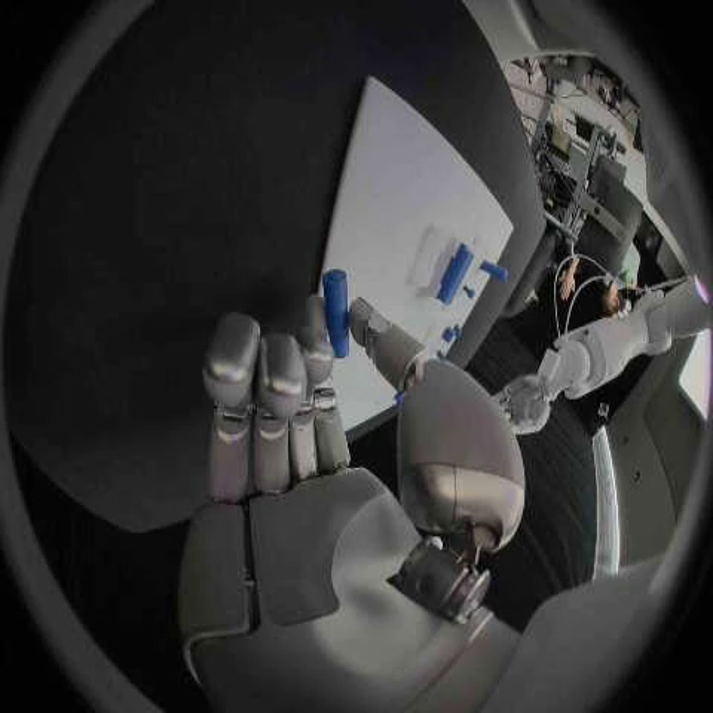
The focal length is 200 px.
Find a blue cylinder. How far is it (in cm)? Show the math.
Pixel: (452, 281)
Opposite edges: (441, 300), (467, 248)
Apparent size = sqrt((467 - 441)**2 + (300 - 248)**2) = 58 px
Real size ~ 5.8 cm
Depth = focal length * real size / apparent size = 200 * 5.8 / 58 = 20.0 cm
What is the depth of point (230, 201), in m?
0.09
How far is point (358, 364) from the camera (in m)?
0.25
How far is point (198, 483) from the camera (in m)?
0.21
